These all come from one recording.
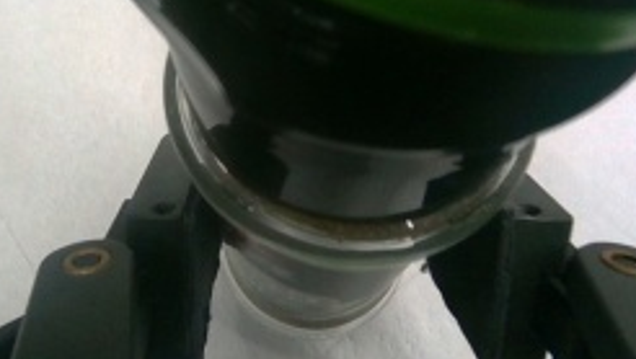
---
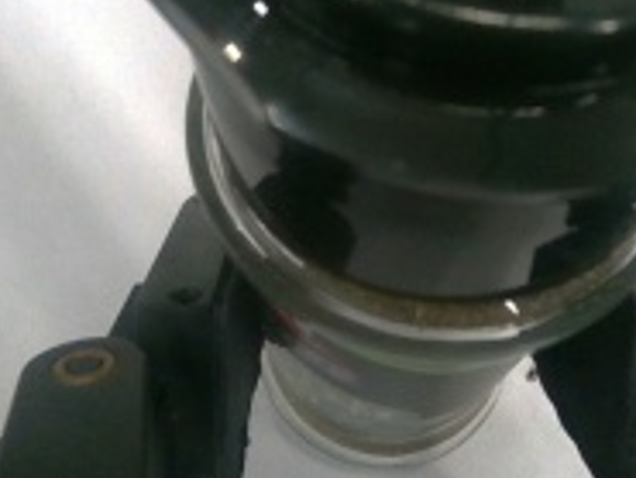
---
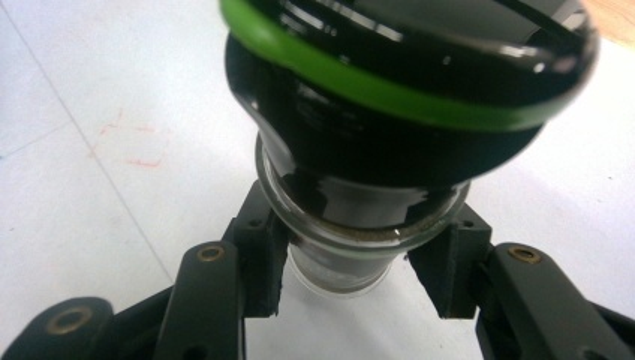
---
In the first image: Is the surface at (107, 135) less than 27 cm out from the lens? Yes.
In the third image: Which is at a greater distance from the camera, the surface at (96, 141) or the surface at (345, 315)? The surface at (96, 141) is farther.
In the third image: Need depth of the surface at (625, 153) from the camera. Estimated at 17.5 cm.
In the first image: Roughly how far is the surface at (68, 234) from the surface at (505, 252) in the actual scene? I'd say 11.5 cm.
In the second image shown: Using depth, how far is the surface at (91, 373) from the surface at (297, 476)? Just about 7.1 cm.
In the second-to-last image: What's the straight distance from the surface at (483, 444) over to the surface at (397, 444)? Looks like 3.4 cm.
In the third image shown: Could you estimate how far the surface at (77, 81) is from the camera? That's 20.9 cm.
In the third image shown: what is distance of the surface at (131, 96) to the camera It's about 20.2 cm away.
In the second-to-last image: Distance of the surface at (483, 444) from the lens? Maybe 12.8 cm.
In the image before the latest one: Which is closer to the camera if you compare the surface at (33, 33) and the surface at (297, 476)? That would be the surface at (297, 476).
